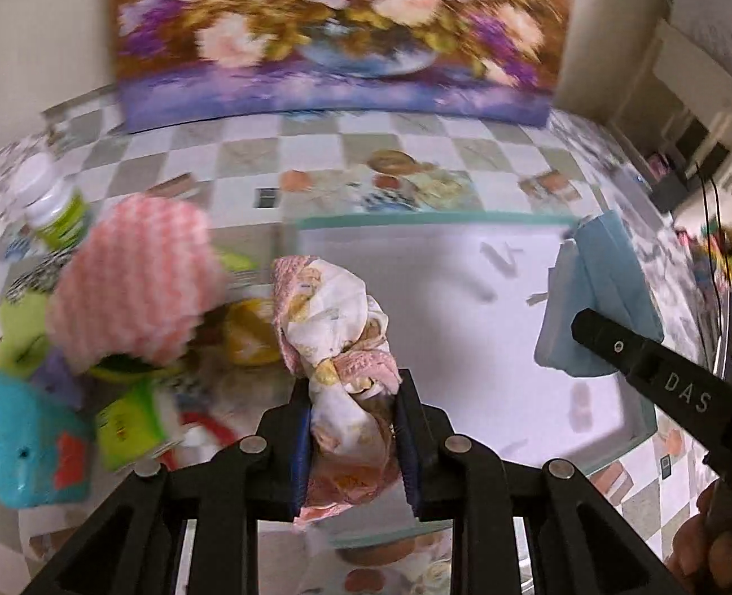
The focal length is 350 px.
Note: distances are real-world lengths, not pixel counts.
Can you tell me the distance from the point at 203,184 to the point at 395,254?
0.660 ft

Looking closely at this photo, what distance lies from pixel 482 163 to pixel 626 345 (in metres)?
0.300

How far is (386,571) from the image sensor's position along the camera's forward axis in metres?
0.180

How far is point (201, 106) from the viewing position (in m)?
0.336

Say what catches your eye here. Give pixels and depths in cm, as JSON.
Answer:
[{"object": "bunched printed cloth", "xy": [335, 316], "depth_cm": 10.9}]

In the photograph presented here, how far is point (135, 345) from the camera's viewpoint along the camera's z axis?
17.2cm

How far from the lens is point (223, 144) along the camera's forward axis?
1.090 ft

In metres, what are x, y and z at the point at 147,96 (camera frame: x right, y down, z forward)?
(-0.262, -0.243, 0.304)

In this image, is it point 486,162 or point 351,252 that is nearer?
point 351,252

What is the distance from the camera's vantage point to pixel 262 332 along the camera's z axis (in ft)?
0.755

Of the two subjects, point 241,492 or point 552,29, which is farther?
point 552,29

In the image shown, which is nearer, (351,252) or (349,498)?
(349,498)

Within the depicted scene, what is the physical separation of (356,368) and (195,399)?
0.559 feet

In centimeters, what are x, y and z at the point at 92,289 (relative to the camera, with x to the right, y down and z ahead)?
(-17.1, -0.4, 16.8)

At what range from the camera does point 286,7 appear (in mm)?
271

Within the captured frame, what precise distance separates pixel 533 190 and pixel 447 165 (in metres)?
0.108

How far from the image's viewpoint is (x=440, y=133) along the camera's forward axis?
14.91 inches

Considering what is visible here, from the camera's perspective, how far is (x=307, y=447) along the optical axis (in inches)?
3.51
